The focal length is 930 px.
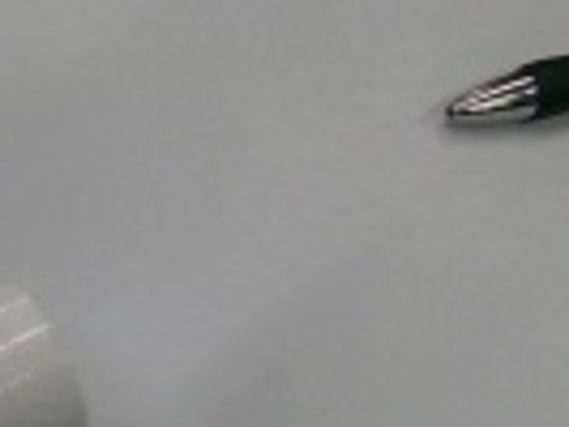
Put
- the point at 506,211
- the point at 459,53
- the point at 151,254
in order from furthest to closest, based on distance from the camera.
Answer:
1. the point at 459,53
2. the point at 506,211
3. the point at 151,254

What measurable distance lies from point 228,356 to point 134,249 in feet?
0.087

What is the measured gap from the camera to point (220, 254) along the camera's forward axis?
0.557ft

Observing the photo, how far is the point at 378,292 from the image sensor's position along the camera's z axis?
0.564 ft

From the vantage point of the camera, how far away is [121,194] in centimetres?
17.3

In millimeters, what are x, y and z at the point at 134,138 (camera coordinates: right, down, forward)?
(-30, -15, 182)

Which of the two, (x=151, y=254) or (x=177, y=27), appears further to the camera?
(x=177, y=27)

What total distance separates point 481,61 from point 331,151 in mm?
44

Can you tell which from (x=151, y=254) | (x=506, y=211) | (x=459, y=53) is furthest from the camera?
(x=459, y=53)

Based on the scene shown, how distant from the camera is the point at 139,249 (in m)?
0.167

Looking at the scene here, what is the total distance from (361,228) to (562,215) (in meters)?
0.040

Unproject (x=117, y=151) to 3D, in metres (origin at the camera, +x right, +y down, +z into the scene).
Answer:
(-0.032, -0.012, 0.179)

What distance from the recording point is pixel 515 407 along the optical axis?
0.164m

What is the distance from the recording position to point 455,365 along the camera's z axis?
0.166 m

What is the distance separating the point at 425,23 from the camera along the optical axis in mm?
218

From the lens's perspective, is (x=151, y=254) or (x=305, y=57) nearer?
(x=151, y=254)

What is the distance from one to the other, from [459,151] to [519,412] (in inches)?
2.22

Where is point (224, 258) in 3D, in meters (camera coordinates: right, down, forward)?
(-0.011, 0.008, 0.169)

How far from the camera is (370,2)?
0.715ft

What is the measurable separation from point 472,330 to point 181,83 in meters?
0.075

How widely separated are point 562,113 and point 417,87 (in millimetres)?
30

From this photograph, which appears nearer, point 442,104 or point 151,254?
point 151,254

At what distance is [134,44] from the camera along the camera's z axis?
197 millimetres
